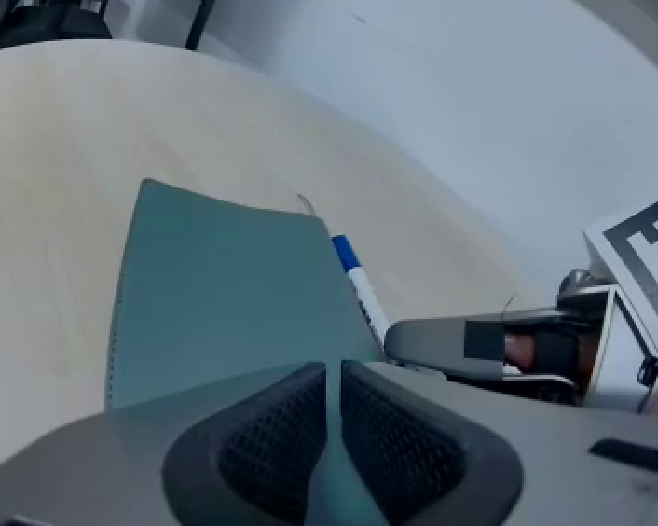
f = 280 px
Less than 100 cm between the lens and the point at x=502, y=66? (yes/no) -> Yes
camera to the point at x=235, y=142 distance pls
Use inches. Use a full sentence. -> Along the camera's viewing axis, the point at x=235, y=142 is 11.9 in out.
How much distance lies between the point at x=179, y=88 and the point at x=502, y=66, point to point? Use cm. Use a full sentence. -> Measured point to point, the point at x=179, y=88 and the point at x=502, y=66 are 73.7 cm apart.
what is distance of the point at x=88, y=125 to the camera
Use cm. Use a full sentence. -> Relative to the camera, the point at x=88, y=125 sits at a depth of 19.4 cm.
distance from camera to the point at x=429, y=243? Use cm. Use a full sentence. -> The camera sees the point at x=429, y=243 at a depth of 38.4 cm.
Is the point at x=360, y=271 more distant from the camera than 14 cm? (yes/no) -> Yes
